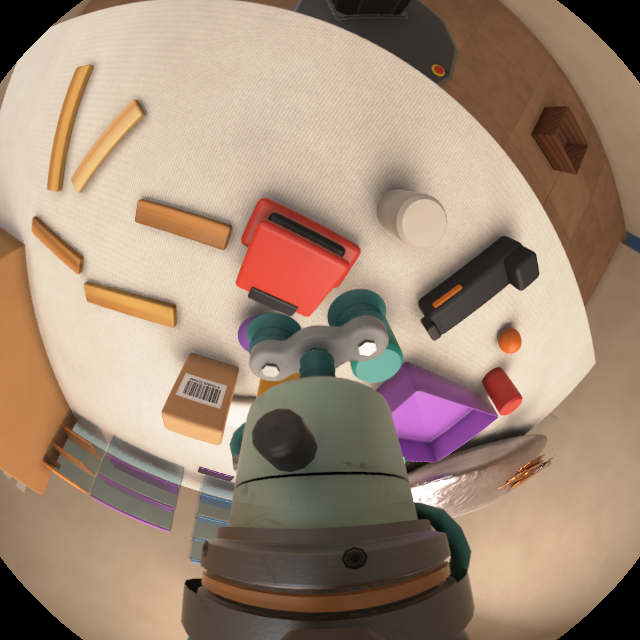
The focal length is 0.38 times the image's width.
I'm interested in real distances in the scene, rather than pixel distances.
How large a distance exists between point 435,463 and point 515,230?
676mm

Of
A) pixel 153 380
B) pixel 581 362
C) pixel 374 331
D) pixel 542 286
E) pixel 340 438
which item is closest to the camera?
pixel 340 438

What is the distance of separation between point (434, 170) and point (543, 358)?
571 mm

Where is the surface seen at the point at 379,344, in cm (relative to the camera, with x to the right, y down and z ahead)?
(2.8, 1.2, 11.0)

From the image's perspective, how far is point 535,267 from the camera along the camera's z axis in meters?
0.216

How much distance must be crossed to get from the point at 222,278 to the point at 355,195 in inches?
7.70

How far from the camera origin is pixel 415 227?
0.633 ft

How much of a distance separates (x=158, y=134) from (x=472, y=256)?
1.466 feet

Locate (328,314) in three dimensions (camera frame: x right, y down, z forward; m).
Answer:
(0.005, -0.003, 0.128)

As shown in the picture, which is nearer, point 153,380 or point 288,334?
point 288,334

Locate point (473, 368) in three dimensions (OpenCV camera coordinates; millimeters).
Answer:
(316, 100, 418)

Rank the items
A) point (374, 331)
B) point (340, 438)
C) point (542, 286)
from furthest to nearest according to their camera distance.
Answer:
point (542, 286)
point (374, 331)
point (340, 438)

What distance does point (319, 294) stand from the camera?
26.0cm

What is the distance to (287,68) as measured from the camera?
15.6cm

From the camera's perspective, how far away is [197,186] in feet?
0.743

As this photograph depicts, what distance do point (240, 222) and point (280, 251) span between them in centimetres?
8.2

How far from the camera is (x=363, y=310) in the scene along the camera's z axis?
112 millimetres

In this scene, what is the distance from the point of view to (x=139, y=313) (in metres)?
0.299

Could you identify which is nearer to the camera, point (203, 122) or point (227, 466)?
point (203, 122)

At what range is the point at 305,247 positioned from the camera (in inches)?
8.54

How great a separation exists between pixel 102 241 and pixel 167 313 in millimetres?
163

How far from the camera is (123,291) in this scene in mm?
286
